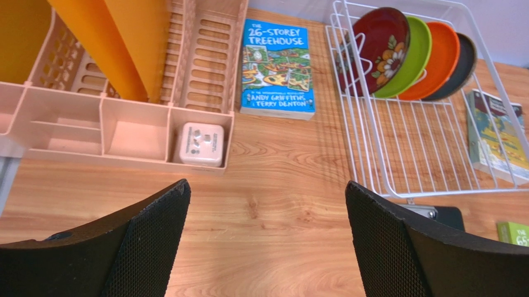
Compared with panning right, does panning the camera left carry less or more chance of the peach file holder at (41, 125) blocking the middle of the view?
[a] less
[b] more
[b] more
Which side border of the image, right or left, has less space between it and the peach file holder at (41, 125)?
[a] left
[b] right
[a] left
